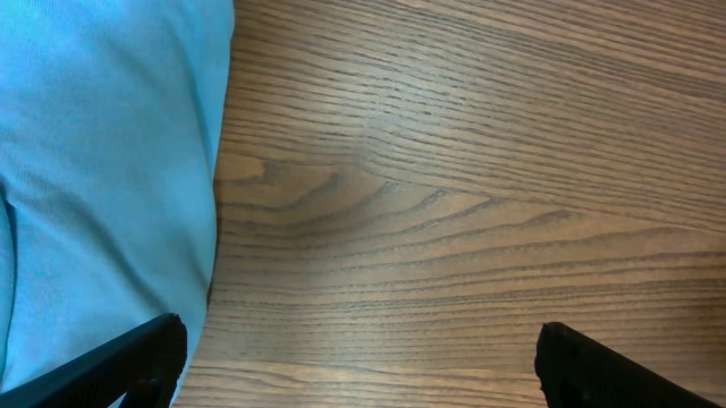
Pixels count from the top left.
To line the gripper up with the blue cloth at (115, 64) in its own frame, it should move 107 millimetres to the left and 58 millimetres up.
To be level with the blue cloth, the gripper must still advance 97 millimetres.
